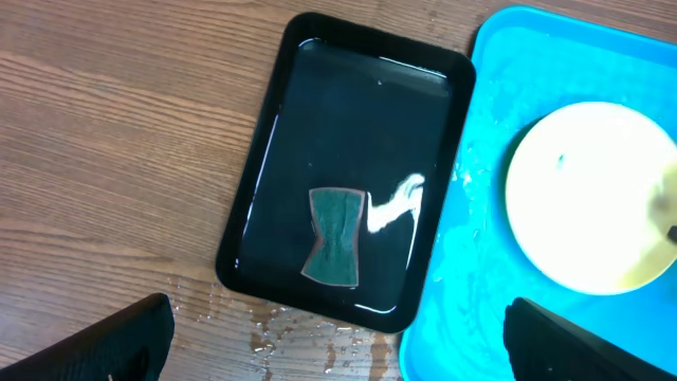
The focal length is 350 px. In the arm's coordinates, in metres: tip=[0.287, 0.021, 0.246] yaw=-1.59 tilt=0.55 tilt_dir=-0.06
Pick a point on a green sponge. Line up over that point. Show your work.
Green sponge: at (337, 237)
Spot straight below the gripper: (331, 250)
Gap right in the picture ≈ 0.006 m
Gap up in the picture ≈ 0.013 m
Picture right, in the arm's axes = (cos(yaw), sin(yaw)) = (cos(-1.59), sin(-1.59)) = (-0.019, -1.000)
Picture up, in the arm's axes = (-sin(yaw), cos(yaw)) = (1.000, -0.019)
Move = gap right × picture right + gap up × picture up = 0.006 × (-0.019, -1.000) + 0.013 × (1.000, -0.019) = (0.013, -0.006) m
Goal = tip + move = (0.287, 0.021) + (0.013, -0.006) = (0.300, 0.015) m
Distance to move = √(0.013² + (-0.006)²) = 0.014 m
Lined up to begin with (within 0.02 m)? 0.014 < 0.02, so yes
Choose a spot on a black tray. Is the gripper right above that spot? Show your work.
Black tray: at (349, 126)
Spot straight below the gripper: (331, 250)
Gap right in the picture ≈ 0.017 m
Gap up in the picture ≈ 0.124 m
Picture right, in the arm's axes = (cos(yaw), sin(yaw)) = (cos(-1.59), sin(-1.59)) = (-0.019, -1.000)
Picture up, in the arm's axes = (-sin(yaw), cos(yaw)) = (1.000, -0.019)
Move = gap right × picture right + gap up × picture up = 0.017 × (-0.019, -1.000) + 0.124 × (1.000, -0.019) = (0.124, -0.019) m
Goal = tip + move = (0.287, 0.021) + (0.124, -0.019) = (0.411, 0.002) m
Distance to move = √(0.124² + (-0.019)²) = 0.125 m
Lined up (within 0.02 m)? 0.125 ≥ 0.02, so no
